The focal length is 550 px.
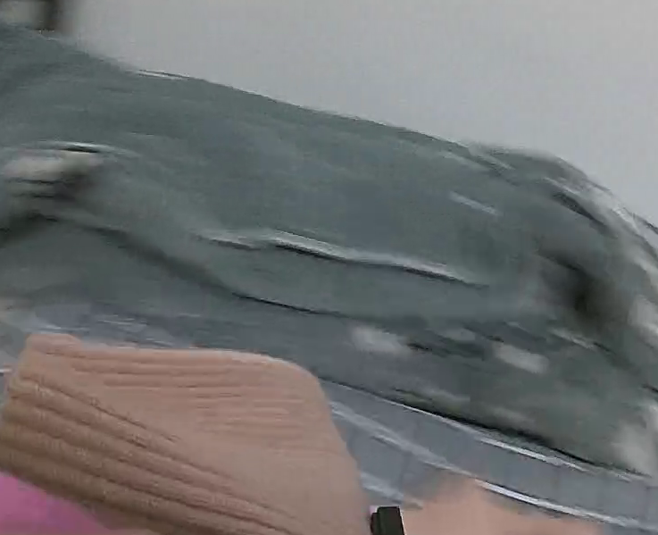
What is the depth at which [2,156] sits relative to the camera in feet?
1.309

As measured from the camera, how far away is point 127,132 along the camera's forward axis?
0.458 metres

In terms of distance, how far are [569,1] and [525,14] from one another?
6.9 centimetres

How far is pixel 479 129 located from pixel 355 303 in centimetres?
46.6

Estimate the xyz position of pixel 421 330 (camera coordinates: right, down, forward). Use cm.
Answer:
(7.2, 4.8, 42.3)

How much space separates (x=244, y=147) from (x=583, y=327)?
1.093 ft

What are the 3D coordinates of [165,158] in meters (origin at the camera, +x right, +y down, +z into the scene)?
(-0.132, -0.093, 0.431)

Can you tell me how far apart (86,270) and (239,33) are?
57.0 centimetres

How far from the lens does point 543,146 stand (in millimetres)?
749

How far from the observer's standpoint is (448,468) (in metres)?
0.360

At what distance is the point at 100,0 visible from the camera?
870 millimetres

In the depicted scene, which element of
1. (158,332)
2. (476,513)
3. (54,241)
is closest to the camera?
(476,513)

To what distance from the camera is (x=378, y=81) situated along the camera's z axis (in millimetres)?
794

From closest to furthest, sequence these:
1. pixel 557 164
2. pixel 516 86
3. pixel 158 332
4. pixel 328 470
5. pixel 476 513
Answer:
pixel 328 470 < pixel 476 513 < pixel 158 332 < pixel 557 164 < pixel 516 86

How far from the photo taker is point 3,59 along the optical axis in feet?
1.714

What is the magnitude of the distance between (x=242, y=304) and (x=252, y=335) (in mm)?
28

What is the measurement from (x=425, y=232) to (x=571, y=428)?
198mm

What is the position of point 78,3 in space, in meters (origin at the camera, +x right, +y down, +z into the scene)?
(-0.467, -0.525, 0.883)

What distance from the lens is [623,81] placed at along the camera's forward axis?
67.8 centimetres

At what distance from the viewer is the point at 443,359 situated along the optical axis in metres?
0.418

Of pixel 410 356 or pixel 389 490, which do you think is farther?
pixel 410 356

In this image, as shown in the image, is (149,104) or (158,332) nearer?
(158,332)

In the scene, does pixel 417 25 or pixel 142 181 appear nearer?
pixel 142 181
